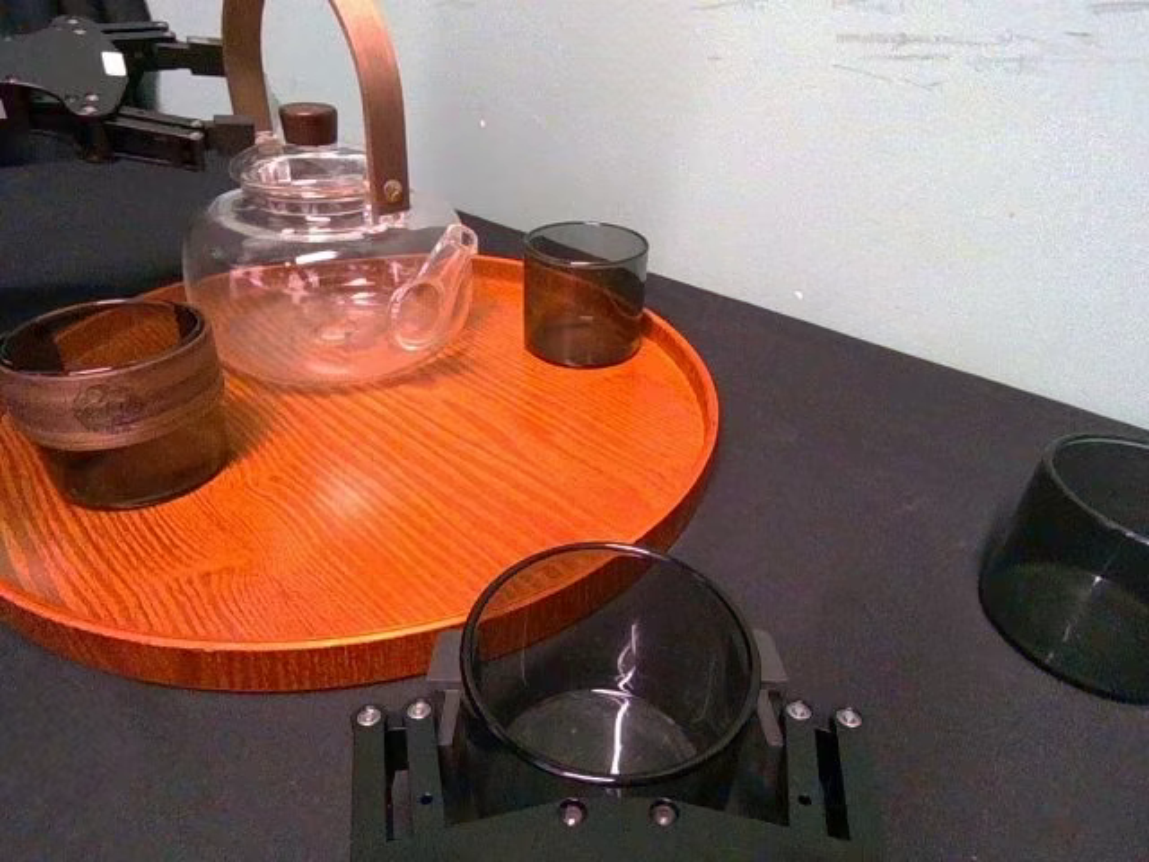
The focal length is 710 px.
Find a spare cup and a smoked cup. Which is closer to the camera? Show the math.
Spare cup: at (1074, 557), depth ~ 21.2 cm
Smoked cup: at (586, 293), depth ~ 35.8 cm
Comparison: 21.2 < 35.8
Closer to the camera: spare cup
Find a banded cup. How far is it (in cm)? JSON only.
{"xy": [110, 399], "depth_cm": 23.7}
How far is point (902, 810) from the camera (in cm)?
18.7
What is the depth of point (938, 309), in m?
0.420
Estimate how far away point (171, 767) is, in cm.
18.8
